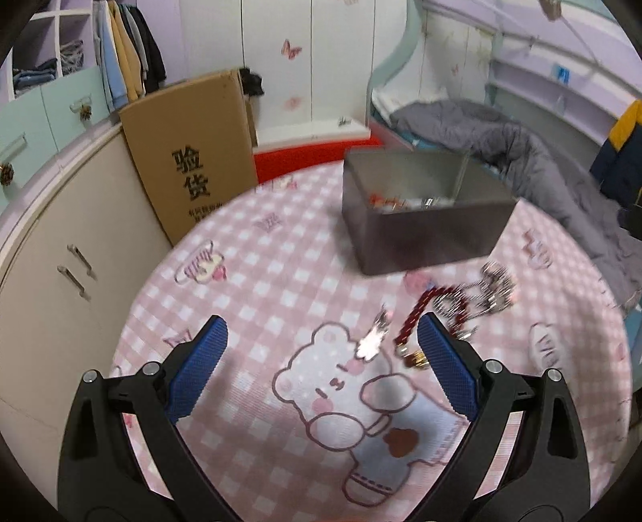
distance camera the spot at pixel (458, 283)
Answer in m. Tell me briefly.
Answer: Relative to the camera, the spot at pixel (458, 283) sits at a depth of 0.189 m.
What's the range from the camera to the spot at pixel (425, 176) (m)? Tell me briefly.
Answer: The spot at pixel (425, 176) has a depth from the camera of 0.241 m.
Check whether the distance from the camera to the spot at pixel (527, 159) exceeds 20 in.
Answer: yes
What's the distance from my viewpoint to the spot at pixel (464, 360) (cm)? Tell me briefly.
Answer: The spot at pixel (464, 360) appears at a camera distance of 7.2 cm.
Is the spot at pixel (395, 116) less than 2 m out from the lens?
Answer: yes
